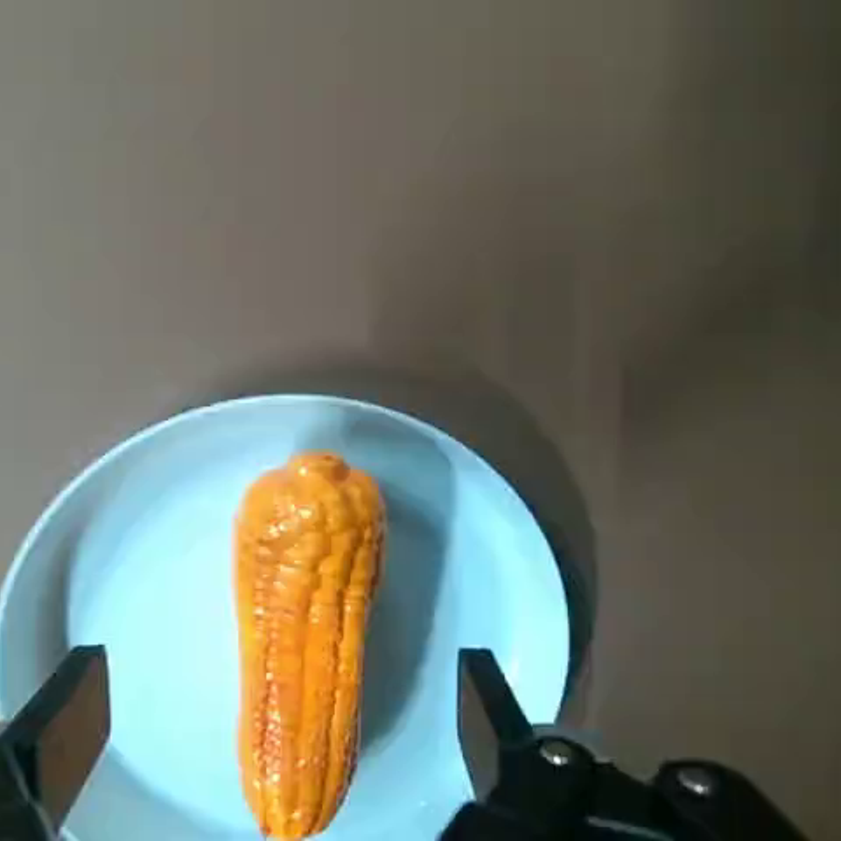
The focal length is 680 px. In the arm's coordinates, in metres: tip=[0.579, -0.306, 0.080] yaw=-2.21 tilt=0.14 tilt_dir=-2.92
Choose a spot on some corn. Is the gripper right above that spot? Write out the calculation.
Corn: pixel (310, 594)
Spot straight below the gripper: (280, 592)
Offset right in the picture ~ 0.008 m
Offset up in the picture ~ 0.000 m
Picture right, in the arm's axes = (cos(yaw), sin(yaw)) = (cos(-2.21), sin(-2.21)) = (-0.597, -0.803)
Picture up, in the arm's axes = (-sin(yaw), cos(yaw)) = (0.803, -0.597)
Move = offset right * picture right + offset up * picture up = 0.008 * (-0.597, -0.803) + 0.000 * (0.803, -0.597) = (-0.005, -0.006) m
Goal = tip + move = (0.579, -0.306) + (-0.005, -0.006) = (0.574, -0.312) m
Distance to move = sqrt((-0.005)**2 + (-0.006)**2) = 0.008 m
Lined up (within 0.02 m)? 0.008 < 0.02, so yes
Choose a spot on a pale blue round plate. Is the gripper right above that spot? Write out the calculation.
Pale blue round plate: pixel (482, 561)
Spot straight below the gripper: (280, 592)
Offset right in the picture ~ 0.068 m
Offset up in the picture ~ -0.008 m, after correcting for the viewing angle (in raw pixels, the point is above the landing spot)
Picture right, in the arm's axes = (cos(yaw), sin(yaw)) = (cos(-2.21), sin(-2.21)) = (-0.597, -0.803)
Picture up, in the arm's axes = (-sin(yaw), cos(yaw)) = (0.803, -0.597)
Move = offset right * picture right + offset up * picture up = 0.068 * (-0.597, -0.803) + (-0.008) * (0.803, -0.597) = (-0.047, -0.050) m
Goal = tip + move = (0.579, -0.306) + (-0.047, -0.050) = (0.532, -0.356) m
Distance to move = sqrt((-0.047)**2 + (-0.050)**2) = 0.069 m
Lined up (within 0.02 m)? 0.069 >= 0.02, so no
